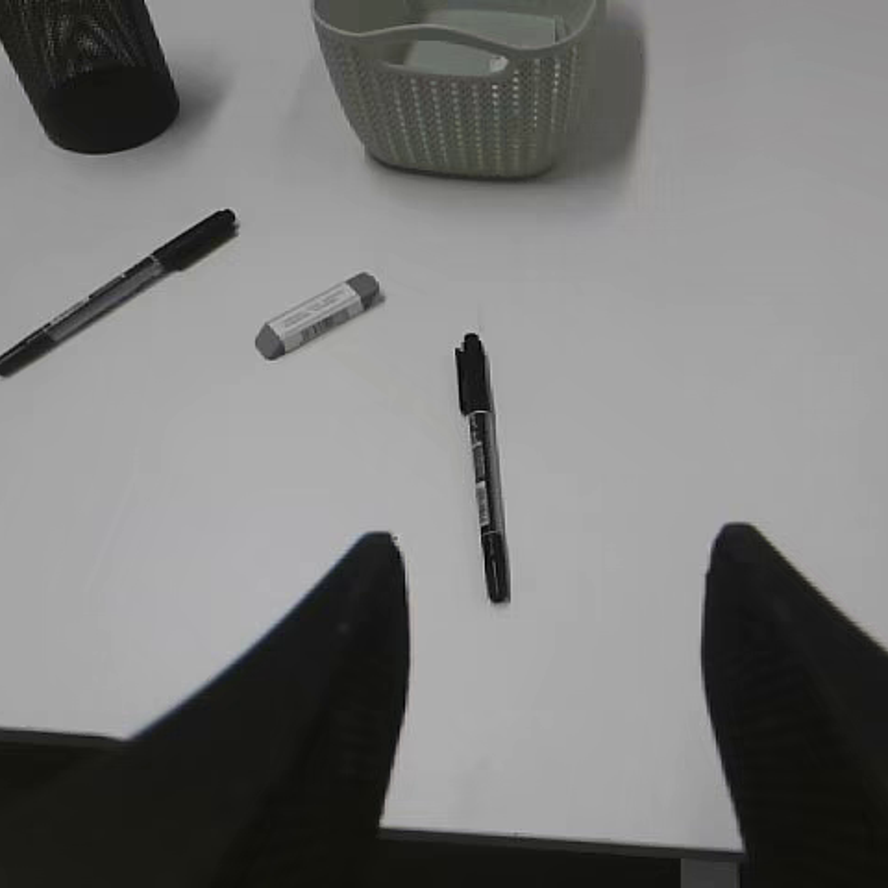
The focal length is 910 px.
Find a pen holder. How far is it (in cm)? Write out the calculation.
Position in the image: (87, 56)
Edge pixels: (22, 86), (157, 39)
Size in pixels = √((157 − 22)² + (86 − 39)²) = 143 px
True size ≈ 7.6 cm
Depth = focal length × true size / size in pixels = 910 × 7.6 / 143 = 48.4 cm
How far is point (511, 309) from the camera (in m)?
0.463
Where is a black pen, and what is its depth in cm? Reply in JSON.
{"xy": [468, 359], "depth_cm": 43.0}
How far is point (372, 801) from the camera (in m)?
0.102
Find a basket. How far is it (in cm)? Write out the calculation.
Position in the image: (498, 121)
Edge pixels: (335, 88), (587, 88)
Size in pixels = 587 − 335 = 252 px
True size ≈ 13.4 cm
Depth = focal length × true size / size in pixels = 910 × 13.4 / 252 = 48.4 cm
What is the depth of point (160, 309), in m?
0.456
